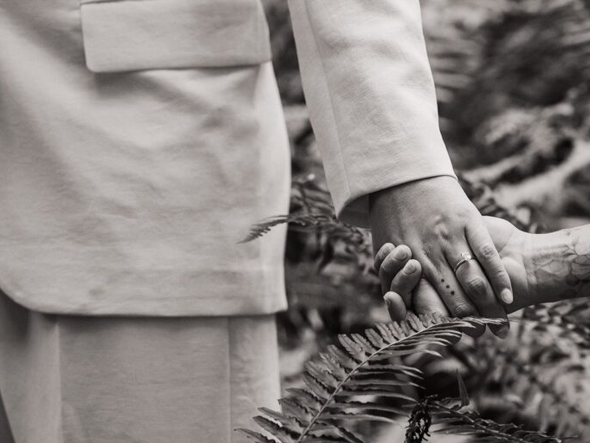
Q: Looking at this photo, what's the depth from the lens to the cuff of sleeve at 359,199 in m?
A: about 1.42 m
